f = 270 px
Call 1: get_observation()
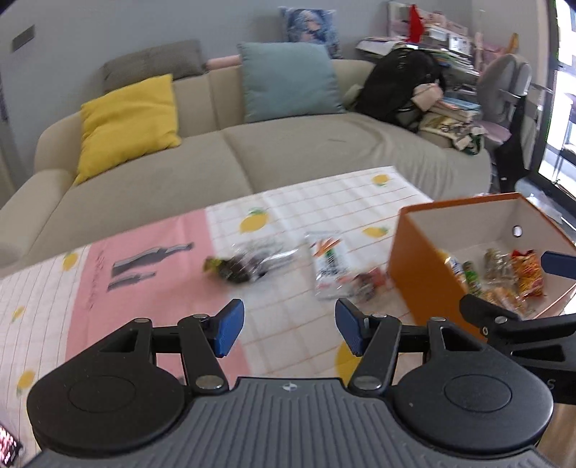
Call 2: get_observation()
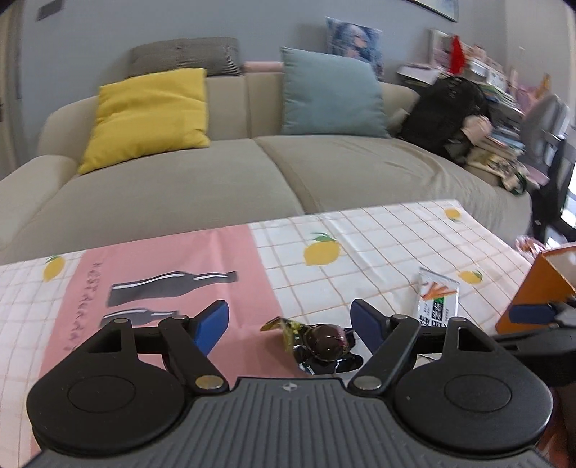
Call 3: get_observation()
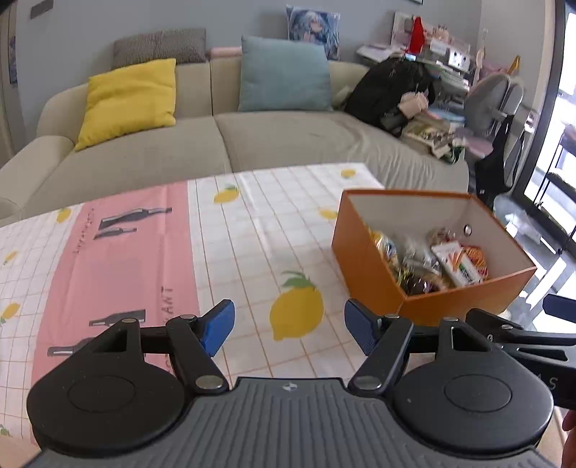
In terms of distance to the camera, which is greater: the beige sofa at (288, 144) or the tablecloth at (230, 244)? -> The beige sofa
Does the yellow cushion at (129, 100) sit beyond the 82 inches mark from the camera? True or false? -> False
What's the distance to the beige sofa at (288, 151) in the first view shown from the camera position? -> 30.2 inches
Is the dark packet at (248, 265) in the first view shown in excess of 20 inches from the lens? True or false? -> False
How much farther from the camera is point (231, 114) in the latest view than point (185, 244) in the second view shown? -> 26.7 inches
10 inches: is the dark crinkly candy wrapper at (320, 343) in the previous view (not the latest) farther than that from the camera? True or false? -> False
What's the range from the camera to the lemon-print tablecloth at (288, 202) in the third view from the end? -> 22.3 inches
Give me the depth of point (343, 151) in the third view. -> 32.3 inches
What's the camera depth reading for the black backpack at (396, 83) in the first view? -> 36.5 inches
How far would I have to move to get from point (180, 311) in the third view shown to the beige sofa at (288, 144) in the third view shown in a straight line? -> 25.0 inches
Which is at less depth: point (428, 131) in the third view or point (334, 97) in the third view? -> Point (428, 131) in the third view
